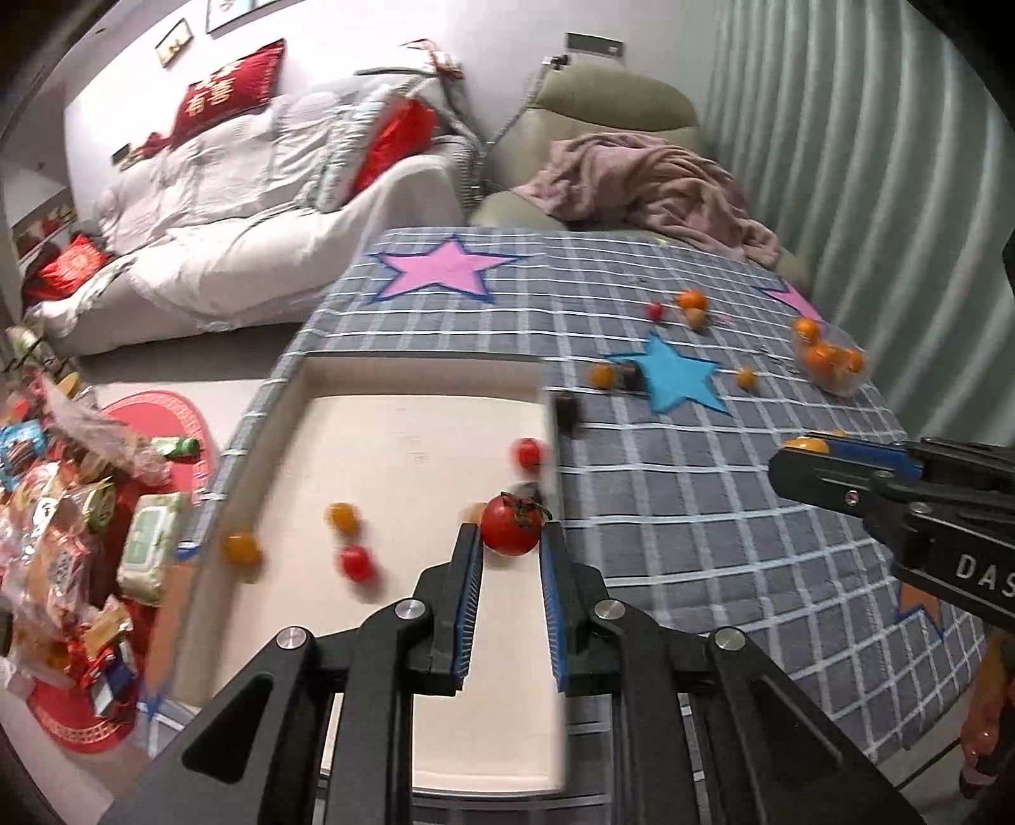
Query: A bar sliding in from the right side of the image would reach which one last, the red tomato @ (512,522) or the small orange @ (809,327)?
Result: the red tomato
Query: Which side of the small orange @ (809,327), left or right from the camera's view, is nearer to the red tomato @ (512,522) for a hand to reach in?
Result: left
